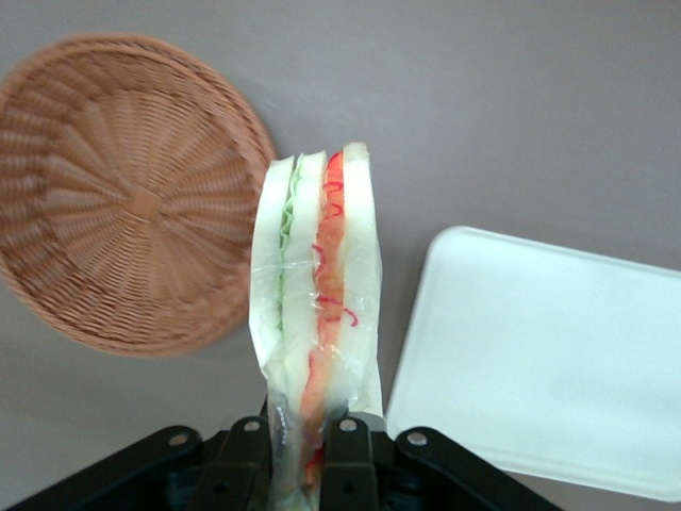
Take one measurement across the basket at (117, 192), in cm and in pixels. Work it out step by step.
True size: about 28.9 cm
Opposite edges: (138, 36), (138, 355)
Size in pixels = 355 - 36 = 319 px
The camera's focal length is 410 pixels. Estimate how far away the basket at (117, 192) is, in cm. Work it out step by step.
Depth = focal length * true size / size in pixels = 410 * 28.9 / 319 = 37.1 cm
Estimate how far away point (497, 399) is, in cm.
46.6
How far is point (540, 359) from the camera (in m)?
0.454
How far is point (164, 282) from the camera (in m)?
0.430
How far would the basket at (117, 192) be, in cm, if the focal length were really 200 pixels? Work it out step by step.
Depth = focal length * true size / size in pixels = 200 * 28.9 / 319 = 18.1 cm
